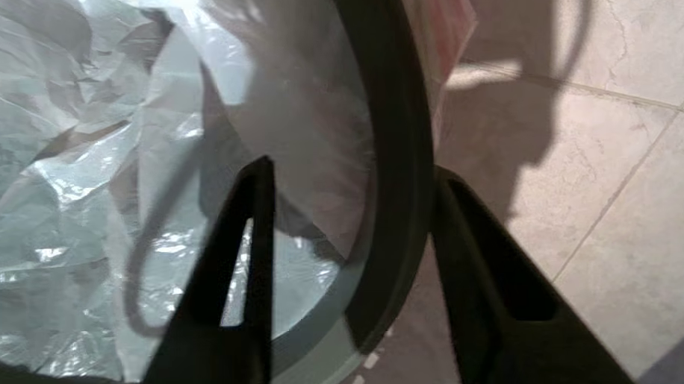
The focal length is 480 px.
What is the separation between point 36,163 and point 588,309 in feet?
1.80

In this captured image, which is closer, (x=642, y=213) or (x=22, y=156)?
(x=22, y=156)

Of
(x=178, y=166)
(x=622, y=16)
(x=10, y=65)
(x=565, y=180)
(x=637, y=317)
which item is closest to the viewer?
(x=178, y=166)

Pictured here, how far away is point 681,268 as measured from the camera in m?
0.49

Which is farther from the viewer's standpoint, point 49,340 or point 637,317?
point 637,317

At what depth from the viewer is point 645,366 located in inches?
23.45

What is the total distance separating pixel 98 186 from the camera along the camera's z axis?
18.3cm

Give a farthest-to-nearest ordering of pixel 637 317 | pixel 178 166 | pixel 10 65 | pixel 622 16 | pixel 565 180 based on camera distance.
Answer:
pixel 637 317, pixel 565 180, pixel 622 16, pixel 10 65, pixel 178 166

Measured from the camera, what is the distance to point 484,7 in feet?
1.16

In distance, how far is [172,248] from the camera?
15.9cm

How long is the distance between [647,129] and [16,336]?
451 millimetres

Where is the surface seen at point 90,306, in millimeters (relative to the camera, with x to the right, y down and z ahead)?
(-98, 45, 181)

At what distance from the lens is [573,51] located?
0.37 m

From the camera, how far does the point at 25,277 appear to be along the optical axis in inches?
7.15

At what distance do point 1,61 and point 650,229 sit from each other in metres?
0.52

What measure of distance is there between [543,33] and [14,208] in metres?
0.35

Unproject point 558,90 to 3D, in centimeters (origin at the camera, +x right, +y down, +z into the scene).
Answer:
(17.0, -8.0, 38.8)

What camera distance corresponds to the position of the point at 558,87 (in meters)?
0.39

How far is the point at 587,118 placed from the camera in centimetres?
40.2

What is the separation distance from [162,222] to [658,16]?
0.36 meters

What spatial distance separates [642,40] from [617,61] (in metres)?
0.02

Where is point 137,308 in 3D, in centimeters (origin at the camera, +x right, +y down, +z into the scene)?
(-7.3, 4.2, 16.8)

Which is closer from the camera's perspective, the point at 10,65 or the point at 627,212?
the point at 10,65
